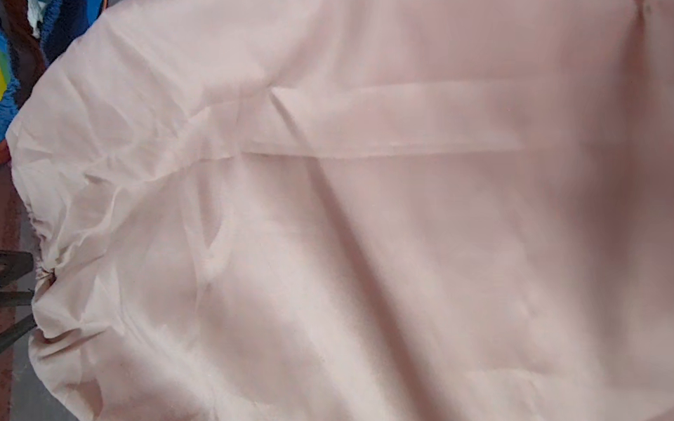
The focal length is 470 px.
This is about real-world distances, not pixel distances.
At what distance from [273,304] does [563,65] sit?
0.157 metres

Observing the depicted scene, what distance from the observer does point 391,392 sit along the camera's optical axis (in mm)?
170

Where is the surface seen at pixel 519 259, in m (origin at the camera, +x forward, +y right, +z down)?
(0.143, 0.058, 0.014)

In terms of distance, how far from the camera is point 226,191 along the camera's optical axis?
0.255m

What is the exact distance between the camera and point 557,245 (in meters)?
0.135

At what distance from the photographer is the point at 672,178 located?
0.115m

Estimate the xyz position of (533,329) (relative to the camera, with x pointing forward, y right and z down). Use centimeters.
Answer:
(13.9, 6.1, 3.5)

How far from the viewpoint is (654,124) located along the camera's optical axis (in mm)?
118

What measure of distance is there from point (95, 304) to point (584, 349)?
325mm

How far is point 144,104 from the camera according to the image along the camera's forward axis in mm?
300

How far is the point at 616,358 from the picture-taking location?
0.402 feet

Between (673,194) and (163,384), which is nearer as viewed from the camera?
(673,194)

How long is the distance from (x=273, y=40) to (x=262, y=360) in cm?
13.7

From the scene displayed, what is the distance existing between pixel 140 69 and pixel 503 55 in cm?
21.6

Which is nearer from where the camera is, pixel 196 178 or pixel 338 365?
pixel 338 365

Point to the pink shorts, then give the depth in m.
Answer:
(480, 159), 0.154 m

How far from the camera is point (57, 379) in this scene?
0.382m

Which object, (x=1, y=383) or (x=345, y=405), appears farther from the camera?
(x=1, y=383)
